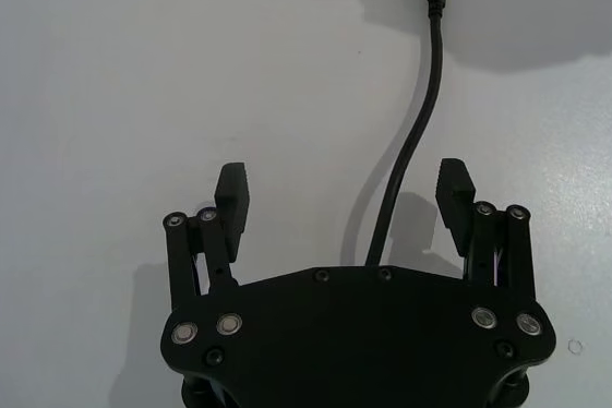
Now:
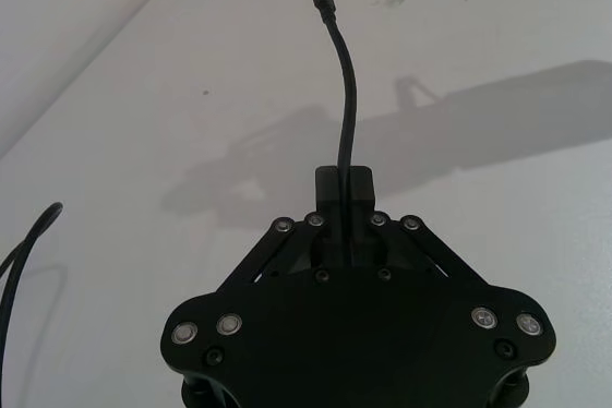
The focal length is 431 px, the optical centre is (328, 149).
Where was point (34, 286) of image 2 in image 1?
out of view
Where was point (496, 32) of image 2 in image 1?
out of view
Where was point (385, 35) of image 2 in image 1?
out of view
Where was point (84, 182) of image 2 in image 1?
out of view
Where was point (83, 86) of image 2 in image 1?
out of view
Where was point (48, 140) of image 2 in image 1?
out of view
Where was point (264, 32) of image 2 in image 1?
out of view
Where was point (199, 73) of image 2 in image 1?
out of view
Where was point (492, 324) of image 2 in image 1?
on the gripper
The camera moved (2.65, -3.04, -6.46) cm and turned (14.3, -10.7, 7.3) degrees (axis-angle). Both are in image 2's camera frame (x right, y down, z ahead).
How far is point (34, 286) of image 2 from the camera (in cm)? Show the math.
Match in image 1: out of view, so can't triangulate
Estimated depth ≈ 32.3 cm
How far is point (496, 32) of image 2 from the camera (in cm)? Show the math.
Match in image 1: out of view, so can't triangulate
Estimated depth ≈ 36.9 cm
